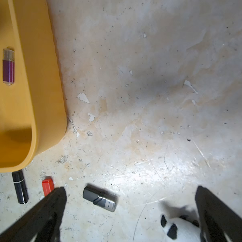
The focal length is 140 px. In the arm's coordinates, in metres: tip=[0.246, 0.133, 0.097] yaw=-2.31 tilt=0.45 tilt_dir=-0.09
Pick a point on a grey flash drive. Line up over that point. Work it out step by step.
Grey flash drive: at (99, 198)
Where the gripper would land: (144, 152)
Gap right in the picture ≈ -0.065 m
Gap up in the picture ≈ -0.071 m
Picture right, in the arm's axes = (cos(yaw), sin(yaw)) = (cos(-2.31), sin(-2.31)) = (-0.674, -0.739)
Picture up, in the arm's axes = (-sin(yaw), cos(yaw)) = (0.739, -0.674)
Move = gap right × picture right + gap up × picture up = -0.065 × (-0.674, -0.739) + (-0.071) × (0.739, -0.674) = (-0.009, 0.096) m
Target = tip + move = (0.246, 0.133) + (-0.009, 0.096) = (0.237, 0.229) m
Length of the move = √((-0.009)² + 0.096²) = 0.096 m
Lined up before the move (within 0.02 m)? 0.096 ≥ 0.02, so no
